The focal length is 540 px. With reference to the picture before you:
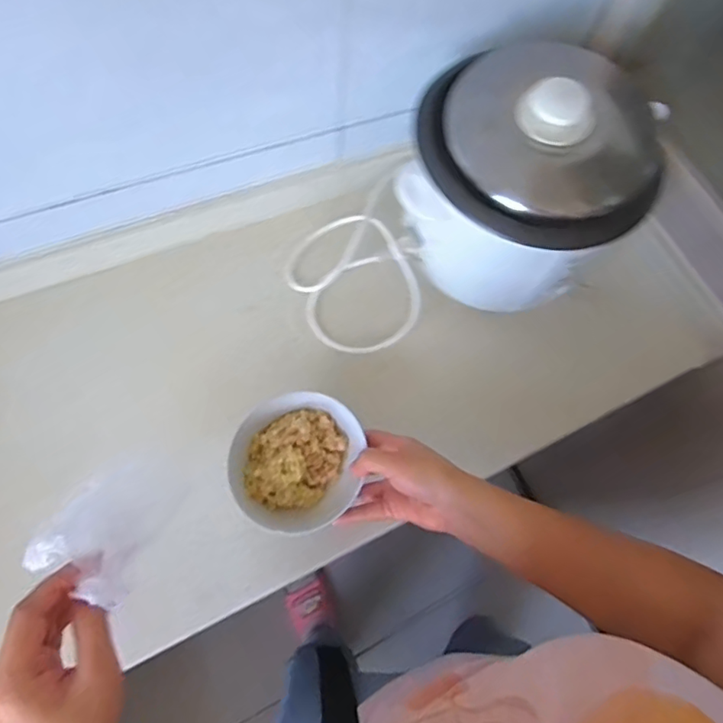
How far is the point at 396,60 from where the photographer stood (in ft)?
1.798

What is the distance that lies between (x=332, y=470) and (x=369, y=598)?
85.9cm

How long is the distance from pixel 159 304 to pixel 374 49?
405mm

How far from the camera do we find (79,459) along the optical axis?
0.652 meters

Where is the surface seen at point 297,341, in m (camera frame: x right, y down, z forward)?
(-0.088, -0.031, 0.764)

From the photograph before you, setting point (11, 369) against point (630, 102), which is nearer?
point (630, 102)

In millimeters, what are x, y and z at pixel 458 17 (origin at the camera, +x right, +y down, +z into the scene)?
(105, -374, 539)

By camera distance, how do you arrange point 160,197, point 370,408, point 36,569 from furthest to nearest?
point 370,408 → point 160,197 → point 36,569

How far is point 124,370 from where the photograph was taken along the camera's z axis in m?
0.680

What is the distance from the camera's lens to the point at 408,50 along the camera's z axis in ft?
1.788

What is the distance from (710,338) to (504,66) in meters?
0.416

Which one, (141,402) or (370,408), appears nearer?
(141,402)

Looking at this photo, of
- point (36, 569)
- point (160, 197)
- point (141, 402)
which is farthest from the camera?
point (141, 402)

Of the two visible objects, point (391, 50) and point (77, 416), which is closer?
point (391, 50)

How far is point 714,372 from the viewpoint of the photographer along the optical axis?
2.275ft

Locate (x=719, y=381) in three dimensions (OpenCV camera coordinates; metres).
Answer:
(0.467, 0.024, 0.693)

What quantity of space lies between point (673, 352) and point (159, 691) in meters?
1.048

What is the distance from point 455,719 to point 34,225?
0.576m

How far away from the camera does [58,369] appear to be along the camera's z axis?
647mm

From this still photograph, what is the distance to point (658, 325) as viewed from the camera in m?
0.684

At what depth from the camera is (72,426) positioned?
65.1 cm

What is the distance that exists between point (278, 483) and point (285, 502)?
0.061ft

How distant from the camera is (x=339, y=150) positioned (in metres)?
0.620
